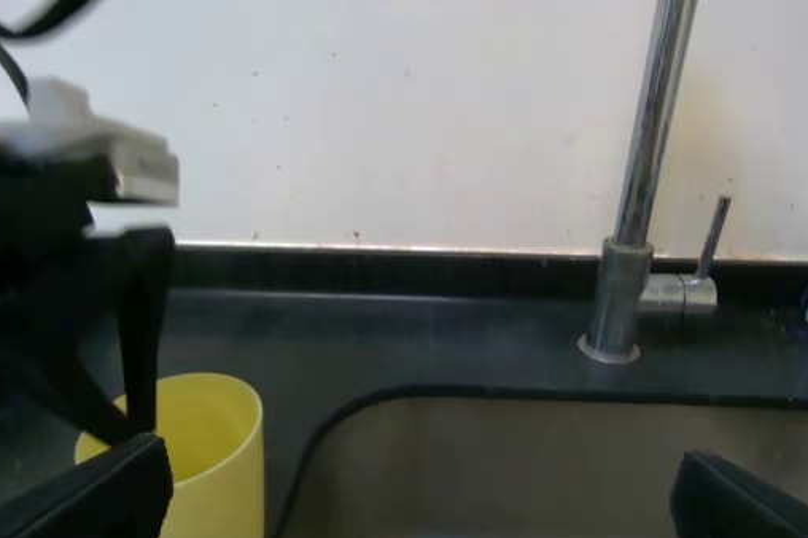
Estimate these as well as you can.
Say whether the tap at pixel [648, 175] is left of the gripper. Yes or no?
No
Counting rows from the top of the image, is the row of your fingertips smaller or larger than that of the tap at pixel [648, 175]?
Larger
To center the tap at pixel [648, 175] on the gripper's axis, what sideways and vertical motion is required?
Right: 14.7 centimetres, down: 2.6 centimetres
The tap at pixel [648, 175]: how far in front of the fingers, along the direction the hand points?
28.3 centimetres
